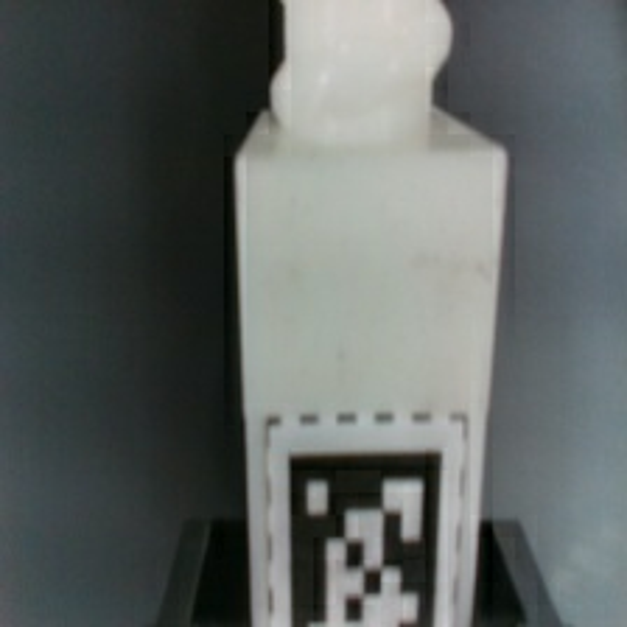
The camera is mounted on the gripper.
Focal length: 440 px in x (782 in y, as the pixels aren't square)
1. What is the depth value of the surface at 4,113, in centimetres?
11.8 cm.
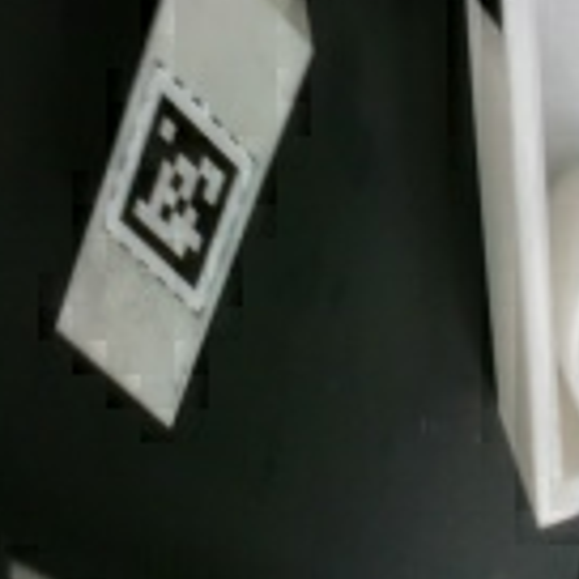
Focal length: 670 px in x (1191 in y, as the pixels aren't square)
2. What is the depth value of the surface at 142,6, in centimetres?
16.5 cm.
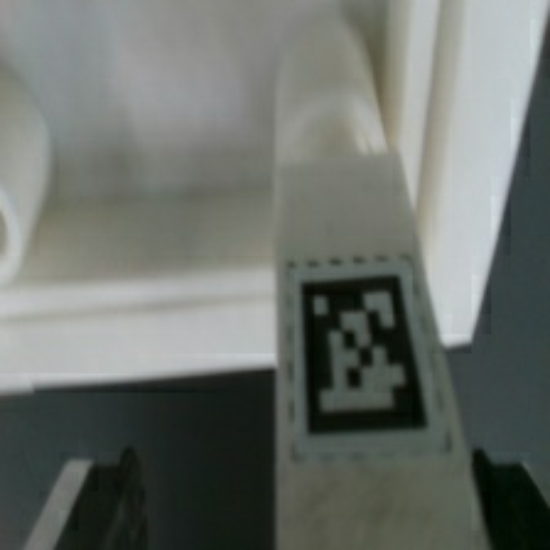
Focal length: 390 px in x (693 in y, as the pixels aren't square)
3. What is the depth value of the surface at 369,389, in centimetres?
6.2 cm.
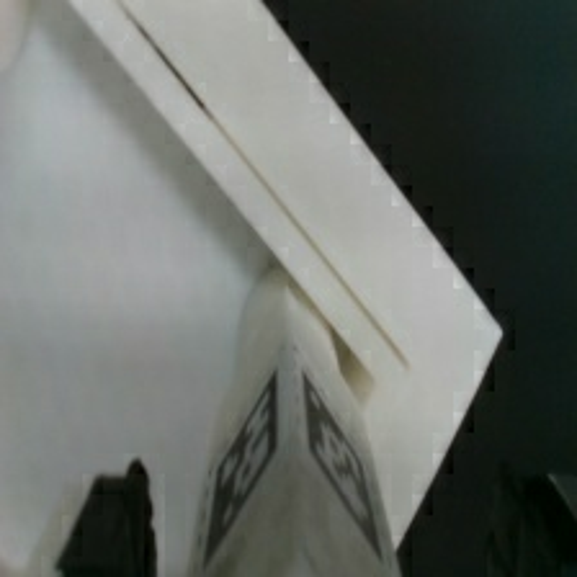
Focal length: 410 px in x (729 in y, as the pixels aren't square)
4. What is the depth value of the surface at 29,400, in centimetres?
14.3 cm.
